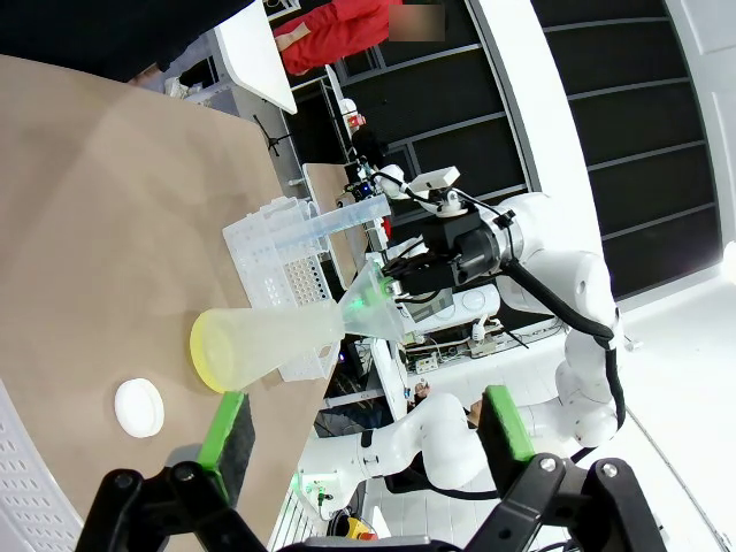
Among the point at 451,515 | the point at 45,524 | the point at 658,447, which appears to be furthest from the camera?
the point at 451,515

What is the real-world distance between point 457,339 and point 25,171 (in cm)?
500.8

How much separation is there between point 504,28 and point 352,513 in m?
4.182

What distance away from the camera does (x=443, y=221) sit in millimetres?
501

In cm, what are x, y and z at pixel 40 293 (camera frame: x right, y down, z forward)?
(-24.9, 0.8, 25.0)

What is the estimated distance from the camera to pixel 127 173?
395 millimetres

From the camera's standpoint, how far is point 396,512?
9.848 feet

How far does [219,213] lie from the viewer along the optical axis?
23.64 inches

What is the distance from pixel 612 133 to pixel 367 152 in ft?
8.432

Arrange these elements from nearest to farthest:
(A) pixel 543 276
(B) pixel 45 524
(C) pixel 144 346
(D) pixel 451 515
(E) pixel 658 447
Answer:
(B) pixel 45 524
(C) pixel 144 346
(A) pixel 543 276
(E) pixel 658 447
(D) pixel 451 515

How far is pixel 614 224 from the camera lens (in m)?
3.896

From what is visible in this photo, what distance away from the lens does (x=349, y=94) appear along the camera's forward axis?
4.039 metres

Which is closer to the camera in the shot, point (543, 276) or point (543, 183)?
point (543, 276)

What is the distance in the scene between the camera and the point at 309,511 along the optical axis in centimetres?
84.1

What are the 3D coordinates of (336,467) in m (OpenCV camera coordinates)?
(-0.065, 0.405, 0.857)

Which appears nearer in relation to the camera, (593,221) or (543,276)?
(543,276)

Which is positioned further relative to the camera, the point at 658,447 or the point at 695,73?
the point at 695,73

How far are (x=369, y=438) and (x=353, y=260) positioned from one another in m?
1.377

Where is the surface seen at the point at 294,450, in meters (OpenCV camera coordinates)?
(-0.112, 0.262, 0.615)

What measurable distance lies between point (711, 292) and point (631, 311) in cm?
107.1

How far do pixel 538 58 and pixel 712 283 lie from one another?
130.94 inches

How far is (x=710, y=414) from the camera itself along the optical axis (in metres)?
2.324

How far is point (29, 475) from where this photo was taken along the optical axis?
0.147 meters
